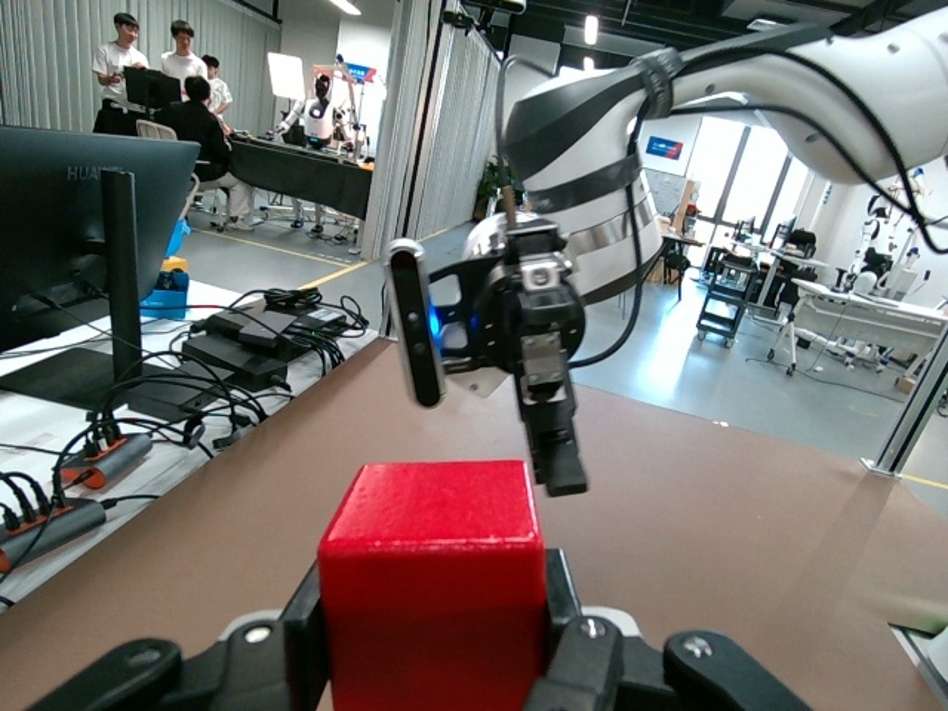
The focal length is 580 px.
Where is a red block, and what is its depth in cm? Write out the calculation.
Pixel: (433, 576)
Opposite edges: (320, 585), (544, 585)
Size in pixels = 544 - 320 = 224 px
Actual size ≈ 5.0 cm
Depth = focal length · actual size / size in pixels = 580 · 5.0 / 224 = 12.9 cm
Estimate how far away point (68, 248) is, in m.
0.857
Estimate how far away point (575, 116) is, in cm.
41.2
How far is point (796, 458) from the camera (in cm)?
125.7
